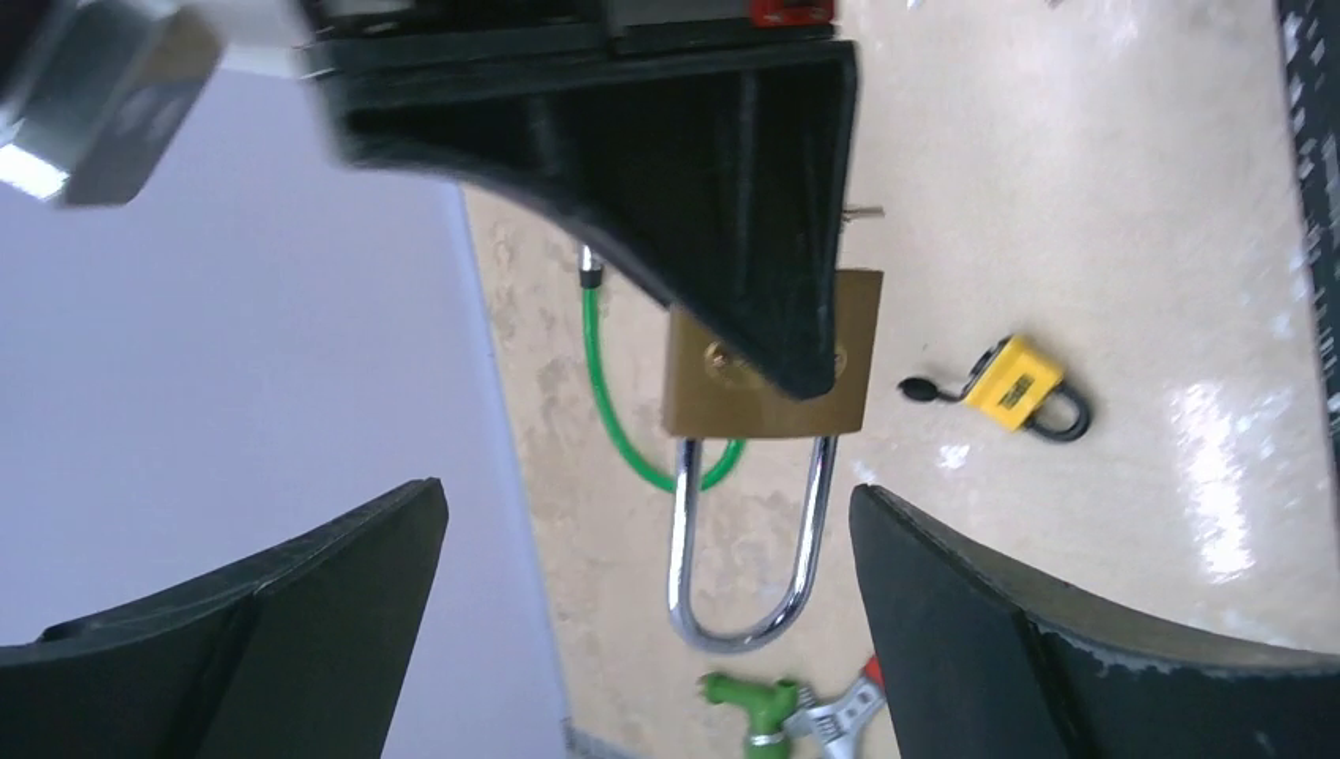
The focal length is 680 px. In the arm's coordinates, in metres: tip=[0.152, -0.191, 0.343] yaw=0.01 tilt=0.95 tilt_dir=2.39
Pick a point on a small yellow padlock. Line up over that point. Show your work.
Small yellow padlock: at (1016, 378)
Where the gripper would land: (1085, 329)
Offset right in the image: about -0.023 m
Offset up in the image: about -0.028 m
Image right, in the arm's axes = (cos(yaw), sin(yaw)) = (cos(0.01), sin(0.01)) = (1.000, 0.010)
Image up, in the arm's axes = (-sin(yaw), cos(yaw)) = (-0.010, 1.000)
Move = offset right * image right + offset up * image up = -0.023 * (1.000, 0.010) + (-0.028) * (-0.010, 1.000) = (-0.023, -0.028) m
New position = tip + move = (0.152, -0.191) + (-0.023, -0.028) = (0.129, -0.219) m
Length of the move = sqrt((-0.023)^2 + (-0.028)^2) = 0.036 m
Lined up to begin with (within 0.02 m)? 0.036 >= 0.02, so no
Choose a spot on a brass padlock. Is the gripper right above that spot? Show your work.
Brass padlock: at (722, 404)
Where the gripper would land: (1085, 329)
Offset right in the image: about -0.005 m
Offset up in the image: about 0.014 m (as if seen from straight overhead; perspective puts the point's pixel below the landing spot)
Image right, in the arm's axes = (cos(yaw), sin(yaw)) = (cos(0.01), sin(0.01)) = (1.000, 0.010)
Image up, in the arm's axes = (-sin(yaw), cos(yaw)) = (-0.010, 1.000)
Move = offset right * image right + offset up * image up = -0.005 * (1.000, 0.010) + 0.014 * (-0.010, 1.000) = (-0.005, 0.014) m
New position = tip + move = (0.152, -0.191) + (-0.005, 0.014) = (0.147, -0.177) m
Length of the move = sqrt((-0.005)^2 + 0.014^2) = 0.015 m
Lined up (within 0.02 m)? 0.015 < 0.02, so yes
